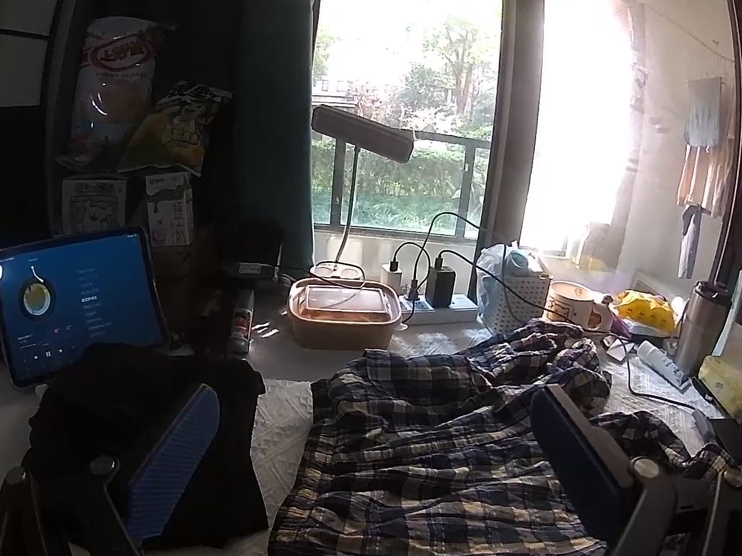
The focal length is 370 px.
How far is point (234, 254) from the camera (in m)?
0.55
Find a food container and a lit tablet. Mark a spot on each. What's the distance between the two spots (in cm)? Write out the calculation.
Food container: at (344, 312), depth ≈ 53.3 cm
Lit tablet: at (77, 300), depth ≈ 35.9 cm
Gap across the image ≈ 34.6 cm
Depth gap = 53.3 − 35.9 = 17.4 cm
Distance = √(gap across the image² + depth gap²) = √(34.6² + 17.4²) = 38.7 cm
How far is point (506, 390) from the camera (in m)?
0.41
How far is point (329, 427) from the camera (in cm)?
33.7
